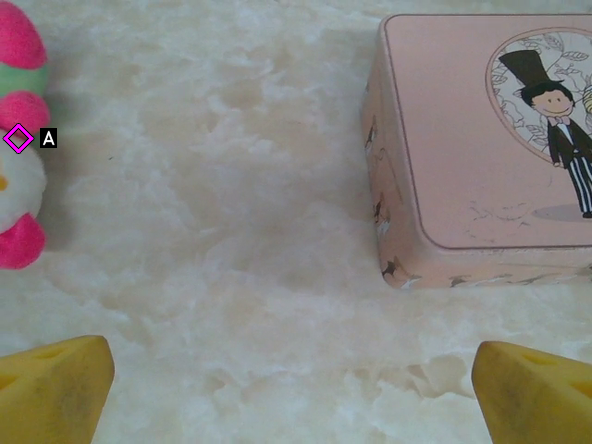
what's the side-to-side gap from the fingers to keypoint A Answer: left: 0.194 meters
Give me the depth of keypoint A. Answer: around 0.255 meters
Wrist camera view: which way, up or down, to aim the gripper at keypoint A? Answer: up
